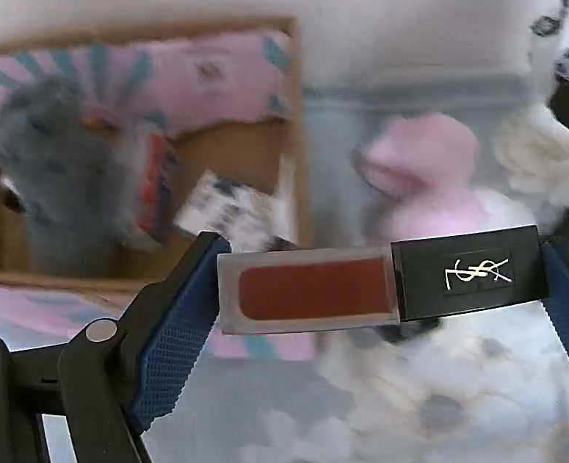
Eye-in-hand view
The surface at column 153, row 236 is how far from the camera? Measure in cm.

about 29.3 cm

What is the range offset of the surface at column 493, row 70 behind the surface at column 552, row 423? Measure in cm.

about 5.7 cm

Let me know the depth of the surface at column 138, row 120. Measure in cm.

about 32.1 cm

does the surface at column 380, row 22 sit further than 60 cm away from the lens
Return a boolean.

false

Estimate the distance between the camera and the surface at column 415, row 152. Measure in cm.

about 28.1 cm

